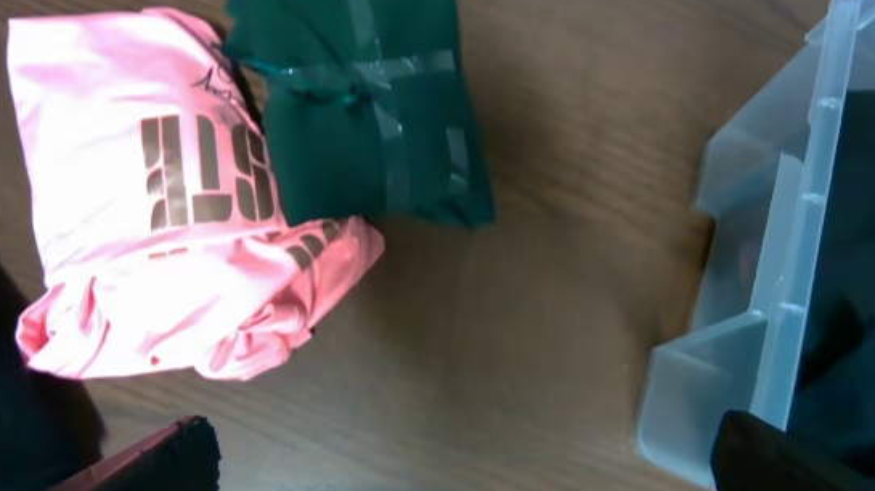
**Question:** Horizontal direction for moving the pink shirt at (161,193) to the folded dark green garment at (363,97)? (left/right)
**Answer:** Right

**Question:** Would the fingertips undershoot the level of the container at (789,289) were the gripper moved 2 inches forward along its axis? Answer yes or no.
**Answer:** Yes

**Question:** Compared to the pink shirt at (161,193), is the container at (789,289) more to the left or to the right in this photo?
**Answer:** Right

